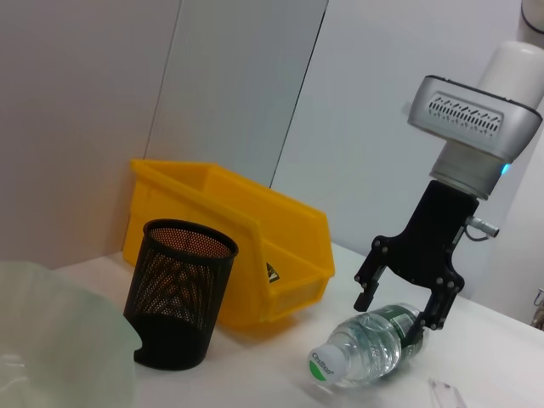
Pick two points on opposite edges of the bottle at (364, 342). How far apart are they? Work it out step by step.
True span ≈ 6.0 cm
Opposite edges: (353, 316), (380, 377)
Span in pixels = √((380 - 353)² + (377 - 316)²) = 67 px
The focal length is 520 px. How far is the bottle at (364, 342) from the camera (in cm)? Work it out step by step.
Distance = focal length · true span / span in pixels = 520 · 6.0 / 67 = 46.6 cm
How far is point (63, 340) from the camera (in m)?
0.390
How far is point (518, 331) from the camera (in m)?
0.768
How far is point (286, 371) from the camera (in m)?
0.481
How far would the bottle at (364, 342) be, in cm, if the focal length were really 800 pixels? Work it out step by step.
Distance = focal length · true span / span in pixels = 800 · 6.0 / 67 = 71.6 cm
